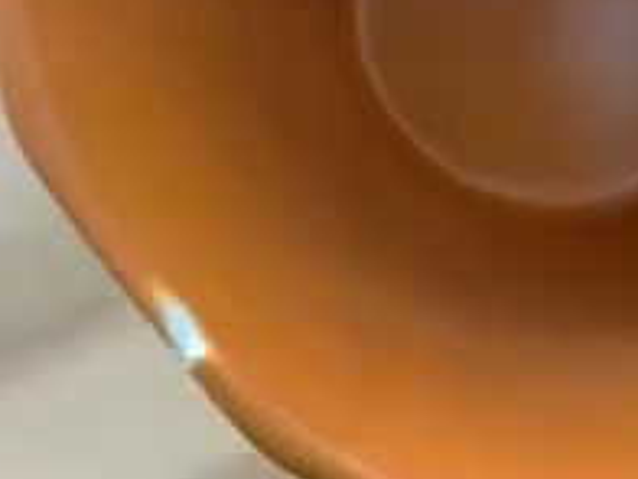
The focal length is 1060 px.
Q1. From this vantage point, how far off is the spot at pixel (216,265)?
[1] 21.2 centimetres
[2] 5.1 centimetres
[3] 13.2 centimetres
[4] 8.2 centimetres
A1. 4

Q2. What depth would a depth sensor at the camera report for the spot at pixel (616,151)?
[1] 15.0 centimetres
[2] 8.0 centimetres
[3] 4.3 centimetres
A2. 1

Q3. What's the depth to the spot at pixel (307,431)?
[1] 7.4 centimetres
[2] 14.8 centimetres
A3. 1

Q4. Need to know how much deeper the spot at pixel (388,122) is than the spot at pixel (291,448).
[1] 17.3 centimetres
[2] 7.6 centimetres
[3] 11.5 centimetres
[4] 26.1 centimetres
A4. 2

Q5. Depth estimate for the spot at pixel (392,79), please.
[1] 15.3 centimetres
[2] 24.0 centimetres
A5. 1

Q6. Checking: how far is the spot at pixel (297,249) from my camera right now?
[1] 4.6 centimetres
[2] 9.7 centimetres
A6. 2

